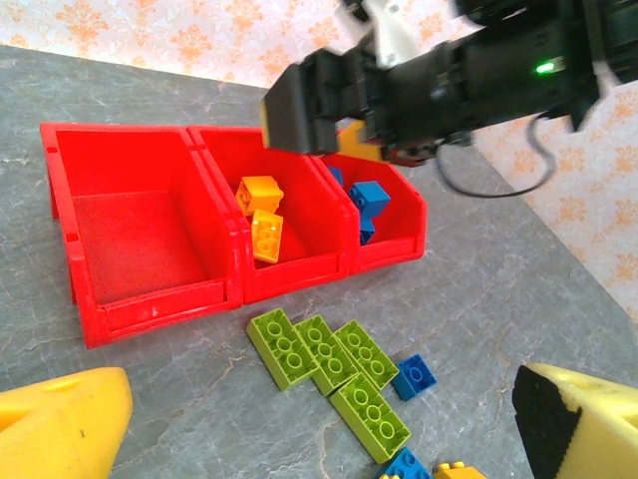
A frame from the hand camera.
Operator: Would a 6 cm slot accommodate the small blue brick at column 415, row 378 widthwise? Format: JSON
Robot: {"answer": true}
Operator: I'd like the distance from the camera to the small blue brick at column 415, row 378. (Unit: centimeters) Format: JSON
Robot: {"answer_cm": 36.8}
